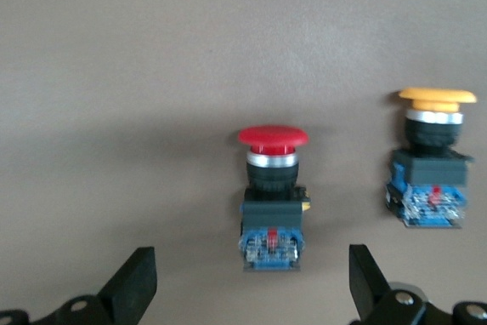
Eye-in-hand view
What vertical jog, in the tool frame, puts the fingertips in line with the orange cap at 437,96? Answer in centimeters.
7.7 centimeters up
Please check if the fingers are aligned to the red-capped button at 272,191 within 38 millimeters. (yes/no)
yes
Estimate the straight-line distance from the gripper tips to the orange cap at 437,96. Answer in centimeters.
12.6 centimeters
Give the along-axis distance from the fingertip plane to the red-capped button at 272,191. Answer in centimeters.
1.8 centimeters
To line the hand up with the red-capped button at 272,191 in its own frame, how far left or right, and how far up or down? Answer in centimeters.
1.0 centimeters to the right, 2.5 centimeters up
